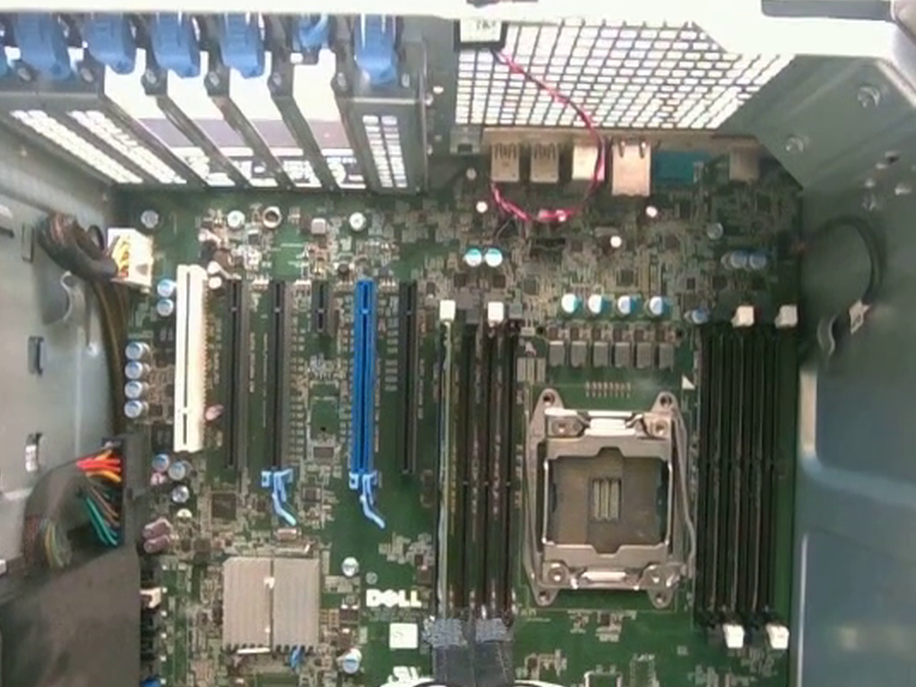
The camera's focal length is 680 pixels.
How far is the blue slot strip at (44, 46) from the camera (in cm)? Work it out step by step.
Actual size ≈ 1.4 cm
Endpoints: (20, 52), (65, 42)
Size in pixels = √((65 - 20)² + (52 - 42)²) = 46 px
Distance = focal length × actual size / size in pixels = 680 × 1.4 / 46 = 20.7 cm
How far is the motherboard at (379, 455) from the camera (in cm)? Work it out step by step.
Actual size ≈ 30.6 cm
Endpoints: (154, 458), (789, 451)
Size in pixels = √((789 - 154)² + (458 - 451)²) = 635 px
Distance = focal length × actual size / size in pixels = 680 × 30.6 / 635 = 32.8 cm
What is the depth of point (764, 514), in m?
0.323
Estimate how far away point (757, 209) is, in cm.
32.5
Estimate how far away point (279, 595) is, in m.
0.320
